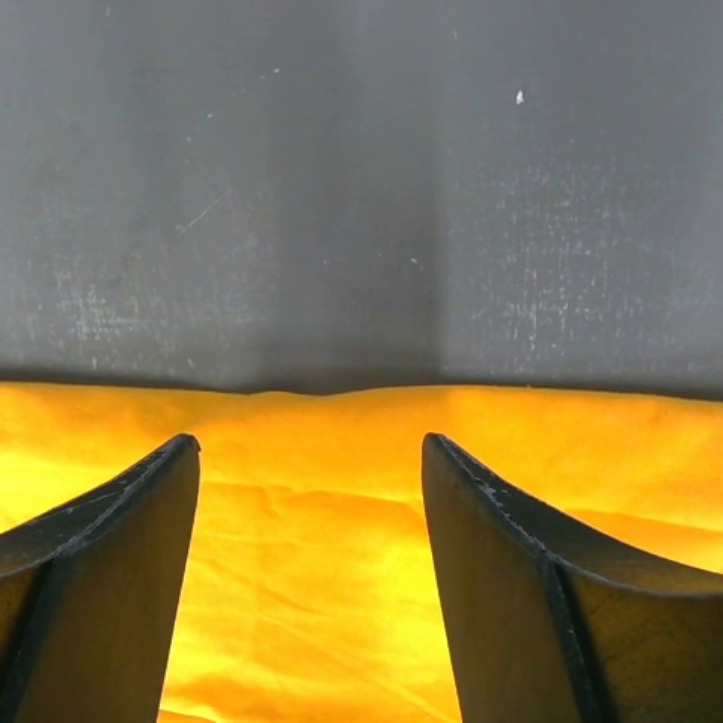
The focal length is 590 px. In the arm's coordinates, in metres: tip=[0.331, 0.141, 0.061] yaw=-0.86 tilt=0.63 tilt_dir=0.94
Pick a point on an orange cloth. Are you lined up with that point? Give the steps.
Orange cloth: pixel (309, 621)
Spot straight below the gripper: (328, 403)
Offset right in the picture: about -0.007 m
Offset up in the picture: about -0.086 m
Picture right, in the arm's axes = (cos(yaw), sin(yaw)) = (cos(-0.86), sin(-0.86)) = (0.652, -0.758)
Picture up, in the arm's axes = (-sin(yaw), cos(yaw)) = (0.758, 0.652)
Move = offset right * picture right + offset up * picture up = -0.007 * (0.652, -0.758) + (-0.086) * (0.758, 0.652) = (-0.070, -0.051) m
Goal = tip + move = (0.331, 0.141) + (-0.070, -0.051) = (0.261, 0.090) m
Length of the move = sqrt((-0.070)^2 + (-0.051)^2) = 0.087 m
Lined up (within 0.02 m)? 0.087 >= 0.02, so no
